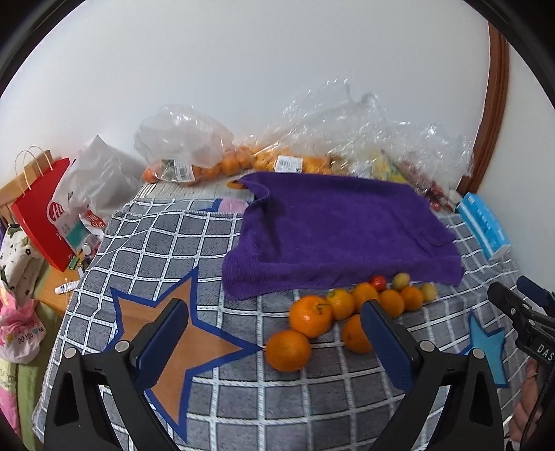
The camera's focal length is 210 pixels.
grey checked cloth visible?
Yes
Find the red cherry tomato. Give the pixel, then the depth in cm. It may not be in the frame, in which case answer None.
column 379, row 282, 23.0 cm
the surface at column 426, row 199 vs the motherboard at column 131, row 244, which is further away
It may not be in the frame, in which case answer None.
None
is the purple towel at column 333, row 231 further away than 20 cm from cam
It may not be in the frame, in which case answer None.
Yes
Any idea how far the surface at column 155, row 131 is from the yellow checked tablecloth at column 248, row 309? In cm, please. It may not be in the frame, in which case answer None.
None
